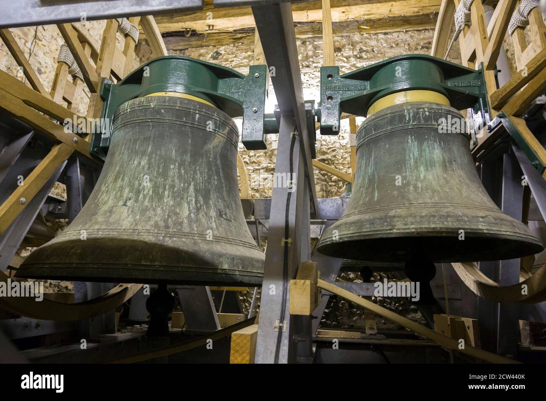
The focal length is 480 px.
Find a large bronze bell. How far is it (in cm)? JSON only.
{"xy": [161, 204], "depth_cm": 189.2}
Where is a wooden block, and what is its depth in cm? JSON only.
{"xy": [305, 290], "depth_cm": 173.2}
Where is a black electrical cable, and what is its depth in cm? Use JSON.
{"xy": [286, 251], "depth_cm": 192.0}
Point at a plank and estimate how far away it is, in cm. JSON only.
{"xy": [415, 325], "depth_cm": 210.8}
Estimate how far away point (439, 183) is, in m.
1.986
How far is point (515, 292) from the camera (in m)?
2.283
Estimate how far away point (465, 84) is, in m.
2.325
